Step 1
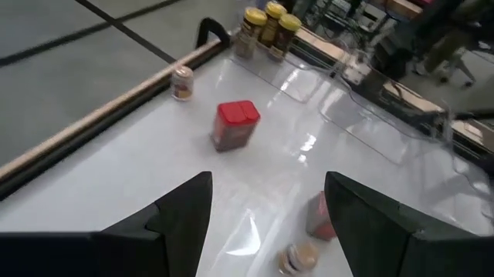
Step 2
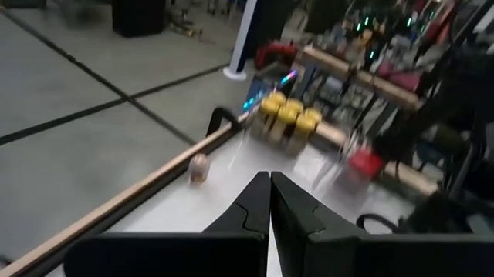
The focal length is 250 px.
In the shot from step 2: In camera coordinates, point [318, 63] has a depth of 168.5 centimetres.
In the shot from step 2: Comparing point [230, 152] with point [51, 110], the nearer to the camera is point [230, 152].
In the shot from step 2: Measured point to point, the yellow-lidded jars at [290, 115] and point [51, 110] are 189.3 centimetres apart.
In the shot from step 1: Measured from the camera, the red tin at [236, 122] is 39.4 centimetres away.
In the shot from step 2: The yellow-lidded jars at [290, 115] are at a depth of 62.6 centimetres.
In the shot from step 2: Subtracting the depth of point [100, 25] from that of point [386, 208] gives -251.7 centimetres.
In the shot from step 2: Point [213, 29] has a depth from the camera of 435.1 centimetres.
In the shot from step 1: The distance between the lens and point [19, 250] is 3.3 centimetres.
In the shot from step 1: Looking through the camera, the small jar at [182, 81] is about 46.1 centimetres away.
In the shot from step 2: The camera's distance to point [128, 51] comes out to 280.3 centimetres.
